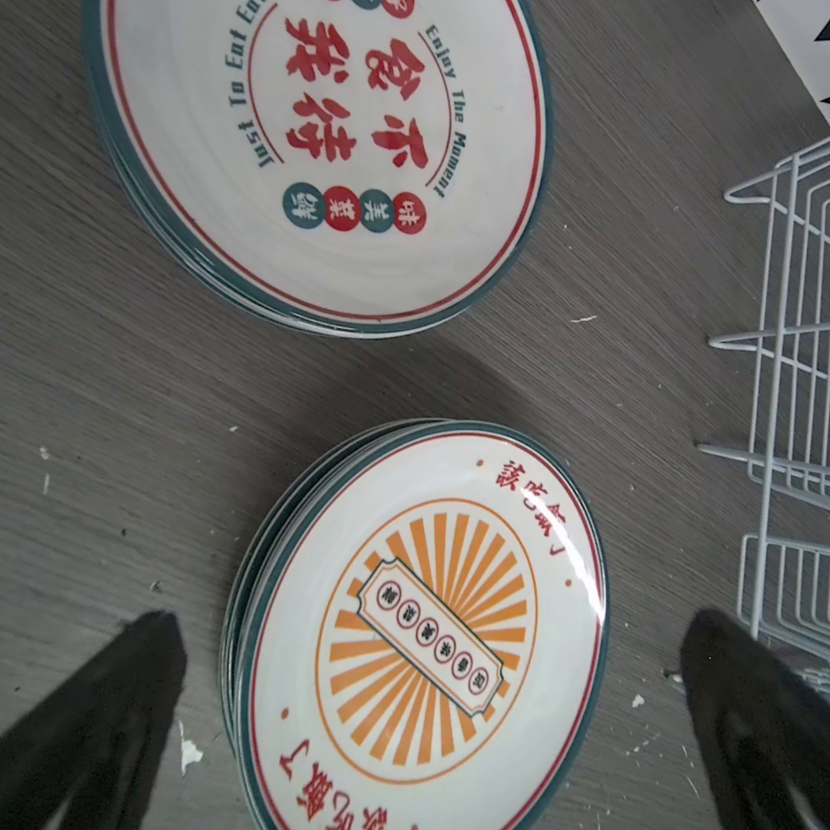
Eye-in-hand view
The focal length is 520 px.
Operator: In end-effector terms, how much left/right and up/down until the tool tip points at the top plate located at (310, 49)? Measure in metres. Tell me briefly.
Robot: 0.046 m left and 0.094 m up.
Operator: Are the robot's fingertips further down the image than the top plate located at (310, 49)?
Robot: Yes.
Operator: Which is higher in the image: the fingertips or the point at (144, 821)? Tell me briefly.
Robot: The fingertips are higher in the image.
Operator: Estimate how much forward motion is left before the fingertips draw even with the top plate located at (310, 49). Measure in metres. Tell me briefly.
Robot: Something like 0.187 m.
